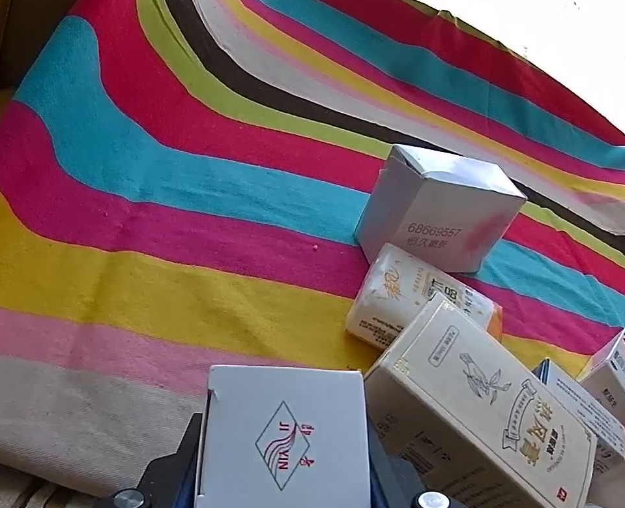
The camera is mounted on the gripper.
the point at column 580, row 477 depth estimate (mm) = 104
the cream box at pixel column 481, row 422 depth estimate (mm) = 110
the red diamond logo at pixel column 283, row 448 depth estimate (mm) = 85
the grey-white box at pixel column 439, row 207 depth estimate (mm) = 199
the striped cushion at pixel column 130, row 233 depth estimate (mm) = 191
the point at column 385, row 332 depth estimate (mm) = 170
